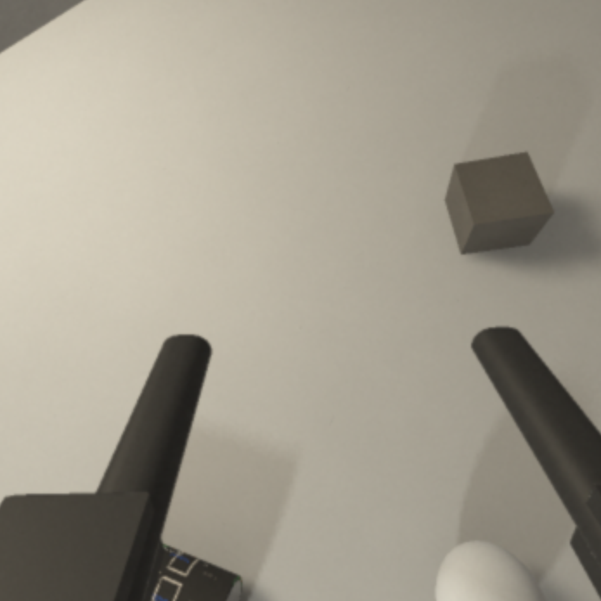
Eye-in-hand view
Estimate, in the real 3D scene, the distance from the spot at pixel column 213, row 68 to the block at column 496, row 203. [m] Round it. Answer: The spot at pixel column 213, row 68 and the block at column 496, row 203 are 0.28 m apart.
Looking at this photo, is the spot at pixel column 333, row 187 farther from the camera than the block at column 496, row 203? Answer: Yes.
Who is nearer to the camera, the spot at pixel column 139, row 343 or the spot at pixel column 409, row 459? Answer: When the spot at pixel column 139, row 343 and the spot at pixel column 409, row 459 are compared by distance to the camera, the closer is the spot at pixel column 409, row 459.
Need depth of the spot at pixel column 295, row 433 from the camera. [m] Round it. Answer: From where the picture was taken, the spot at pixel column 295, row 433 is about 0.24 m away.
